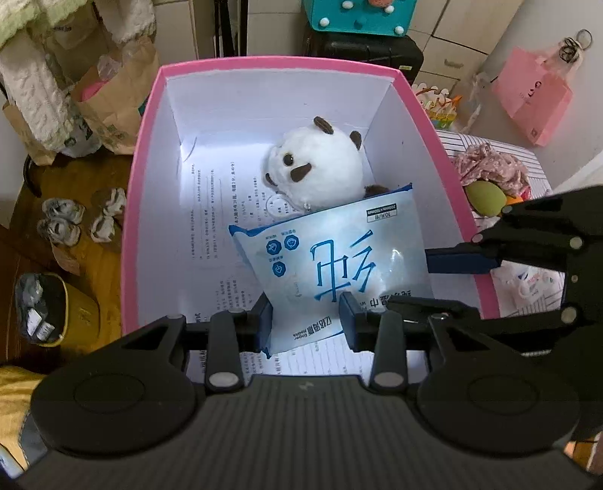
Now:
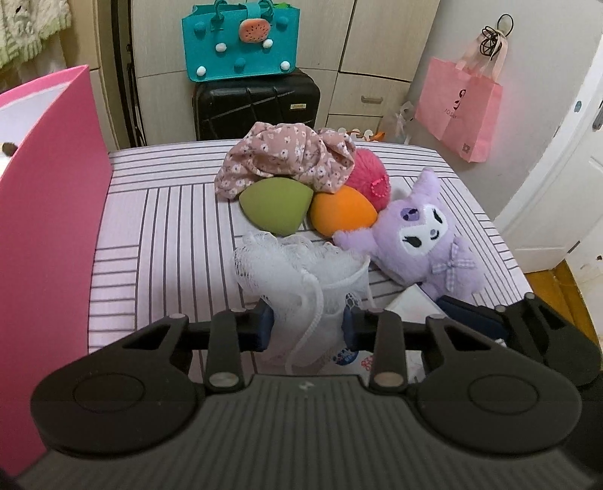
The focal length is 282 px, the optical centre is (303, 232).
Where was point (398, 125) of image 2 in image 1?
[473, 92]
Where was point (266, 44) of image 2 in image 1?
[388, 9]
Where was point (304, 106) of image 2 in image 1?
[410, 68]
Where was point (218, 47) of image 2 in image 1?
[345, 4]
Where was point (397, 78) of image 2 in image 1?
[478, 50]
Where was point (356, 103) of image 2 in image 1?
[439, 65]
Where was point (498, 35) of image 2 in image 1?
[577, 46]
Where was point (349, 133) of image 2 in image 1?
[429, 89]
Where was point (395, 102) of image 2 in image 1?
[471, 69]
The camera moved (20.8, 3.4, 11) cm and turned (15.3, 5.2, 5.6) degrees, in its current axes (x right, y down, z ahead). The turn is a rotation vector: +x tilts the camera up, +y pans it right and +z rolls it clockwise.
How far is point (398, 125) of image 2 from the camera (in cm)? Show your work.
Match in image 1: (473, 92)
Lens distortion: too large to triangulate
Depth by eye ≈ 101.9 cm
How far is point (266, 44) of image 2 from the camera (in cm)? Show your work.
Match in image 1: (388, 9)
Lens distortion: too large to triangulate
Depth by eye ≈ 58.6 cm
